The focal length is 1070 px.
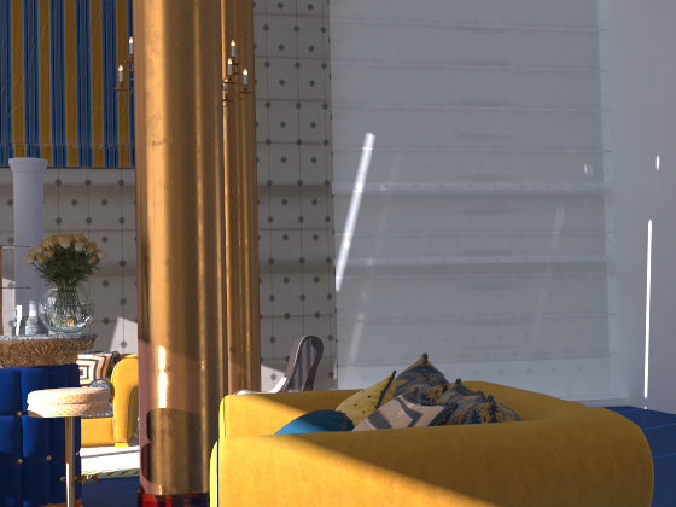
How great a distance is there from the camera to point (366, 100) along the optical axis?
12581 millimetres

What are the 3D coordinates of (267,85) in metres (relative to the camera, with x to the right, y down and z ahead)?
(-0.80, -1.95, 12.61)

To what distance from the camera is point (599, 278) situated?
42.0 feet

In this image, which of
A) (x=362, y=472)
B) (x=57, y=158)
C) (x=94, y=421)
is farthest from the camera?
(x=57, y=158)

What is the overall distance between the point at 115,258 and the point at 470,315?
13.4 ft

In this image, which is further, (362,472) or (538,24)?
(538,24)

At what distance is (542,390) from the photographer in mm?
12614

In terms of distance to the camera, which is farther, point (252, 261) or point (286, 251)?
point (286, 251)

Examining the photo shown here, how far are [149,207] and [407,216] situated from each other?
6683 mm

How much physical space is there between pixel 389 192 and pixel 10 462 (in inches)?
289

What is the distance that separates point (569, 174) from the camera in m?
12.8

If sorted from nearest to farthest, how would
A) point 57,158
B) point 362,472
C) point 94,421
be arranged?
point 362,472
point 94,421
point 57,158

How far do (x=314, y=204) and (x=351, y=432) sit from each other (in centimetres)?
1021

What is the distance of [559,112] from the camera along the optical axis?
1288cm

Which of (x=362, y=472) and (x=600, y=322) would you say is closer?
(x=362, y=472)

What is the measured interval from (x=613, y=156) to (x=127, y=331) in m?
6.08

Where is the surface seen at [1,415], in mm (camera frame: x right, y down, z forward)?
(-1731, 846, 5797)

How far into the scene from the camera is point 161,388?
19.8ft

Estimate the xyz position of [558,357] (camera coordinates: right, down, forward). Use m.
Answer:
(2.64, 1.26, 12.67)

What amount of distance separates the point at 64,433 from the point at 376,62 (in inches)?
300

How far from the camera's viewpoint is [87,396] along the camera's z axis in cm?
546

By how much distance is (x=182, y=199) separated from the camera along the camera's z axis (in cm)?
609

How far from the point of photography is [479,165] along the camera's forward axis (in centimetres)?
1270
